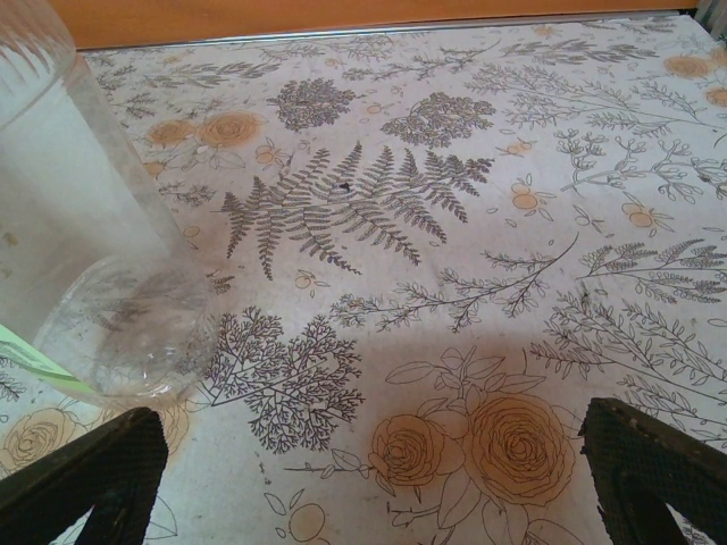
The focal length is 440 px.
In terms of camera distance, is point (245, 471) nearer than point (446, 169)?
Yes

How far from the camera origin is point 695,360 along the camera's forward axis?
0.177 metres

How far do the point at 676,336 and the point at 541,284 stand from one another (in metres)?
0.058

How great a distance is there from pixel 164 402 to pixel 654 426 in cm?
17.0

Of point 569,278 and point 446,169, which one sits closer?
point 569,278

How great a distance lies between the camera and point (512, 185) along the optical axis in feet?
0.800

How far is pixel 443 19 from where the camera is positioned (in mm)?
392

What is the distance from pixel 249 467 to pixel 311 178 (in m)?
0.158

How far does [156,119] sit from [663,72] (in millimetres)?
353

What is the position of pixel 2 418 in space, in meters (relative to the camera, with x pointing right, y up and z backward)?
(-0.148, -0.058, -0.179)

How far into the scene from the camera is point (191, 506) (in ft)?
0.511

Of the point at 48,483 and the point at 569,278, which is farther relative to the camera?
the point at 569,278

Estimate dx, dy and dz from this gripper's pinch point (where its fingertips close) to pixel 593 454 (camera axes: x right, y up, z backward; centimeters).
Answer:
(4.6, -0.5, 0.4)

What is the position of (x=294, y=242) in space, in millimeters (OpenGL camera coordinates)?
(-36, 18, -228)

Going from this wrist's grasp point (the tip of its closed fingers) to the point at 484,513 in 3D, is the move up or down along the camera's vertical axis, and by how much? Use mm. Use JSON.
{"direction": "down", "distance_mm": 49}

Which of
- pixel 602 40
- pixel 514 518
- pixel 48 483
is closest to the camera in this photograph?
pixel 48 483

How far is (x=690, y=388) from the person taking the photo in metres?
0.171

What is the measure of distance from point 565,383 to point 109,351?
0.621ft

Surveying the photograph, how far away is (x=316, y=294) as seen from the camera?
20.8cm

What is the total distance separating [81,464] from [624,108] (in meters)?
0.329

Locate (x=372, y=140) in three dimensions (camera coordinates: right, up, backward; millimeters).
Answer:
(4, 85, -275)

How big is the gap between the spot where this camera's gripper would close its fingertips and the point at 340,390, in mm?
85

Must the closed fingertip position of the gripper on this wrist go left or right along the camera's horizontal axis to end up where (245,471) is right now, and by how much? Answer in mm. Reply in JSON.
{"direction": "left", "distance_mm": 46}

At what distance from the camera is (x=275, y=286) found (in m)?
0.212

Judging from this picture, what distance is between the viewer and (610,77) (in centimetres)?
30.2

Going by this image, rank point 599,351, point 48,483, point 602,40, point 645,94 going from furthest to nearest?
point 602,40
point 645,94
point 599,351
point 48,483

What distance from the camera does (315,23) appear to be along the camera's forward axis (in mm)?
400
